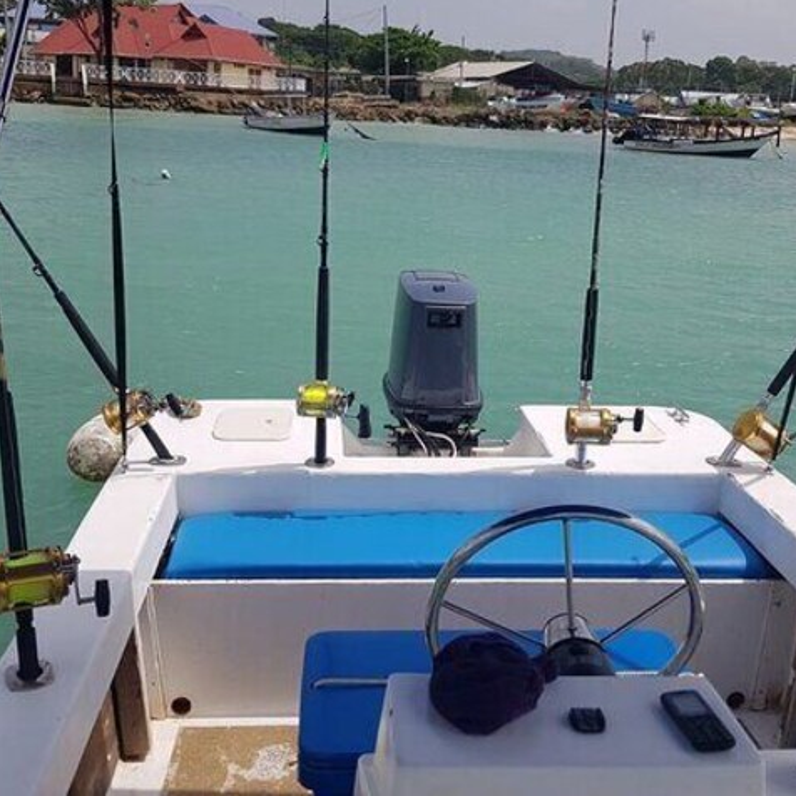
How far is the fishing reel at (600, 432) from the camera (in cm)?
294.3
